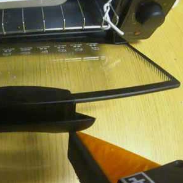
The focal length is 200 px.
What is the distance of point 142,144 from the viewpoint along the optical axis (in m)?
0.235

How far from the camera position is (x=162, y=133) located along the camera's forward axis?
0.802ft

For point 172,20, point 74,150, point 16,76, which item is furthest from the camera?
point 172,20

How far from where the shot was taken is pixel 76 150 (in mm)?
141

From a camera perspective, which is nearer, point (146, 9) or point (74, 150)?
point (74, 150)

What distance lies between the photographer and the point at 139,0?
0.178m

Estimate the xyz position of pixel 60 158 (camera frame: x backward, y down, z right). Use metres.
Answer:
(-0.208, 0.084, -0.028)

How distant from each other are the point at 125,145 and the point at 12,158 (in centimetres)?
12.7

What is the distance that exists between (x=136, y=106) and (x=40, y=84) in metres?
0.124

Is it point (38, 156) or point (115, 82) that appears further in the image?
point (115, 82)

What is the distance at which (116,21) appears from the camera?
21.2 centimetres

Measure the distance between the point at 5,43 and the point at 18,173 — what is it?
0.580 ft

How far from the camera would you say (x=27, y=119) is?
0.132 meters

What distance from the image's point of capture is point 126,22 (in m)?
0.210

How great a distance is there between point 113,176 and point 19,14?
0.211 metres

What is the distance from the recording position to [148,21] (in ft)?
0.653

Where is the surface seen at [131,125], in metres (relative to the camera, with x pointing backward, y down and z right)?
(-0.240, 0.047, 0.050)

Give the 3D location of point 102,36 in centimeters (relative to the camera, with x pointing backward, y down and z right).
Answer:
(-24.1, -7.5, 1.6)

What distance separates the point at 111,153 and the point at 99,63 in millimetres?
158

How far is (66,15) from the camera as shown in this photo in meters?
0.223

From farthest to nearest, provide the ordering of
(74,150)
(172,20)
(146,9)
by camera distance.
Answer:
(172,20)
(146,9)
(74,150)

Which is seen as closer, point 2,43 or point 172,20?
point 2,43

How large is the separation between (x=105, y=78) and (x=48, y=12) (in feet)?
0.379
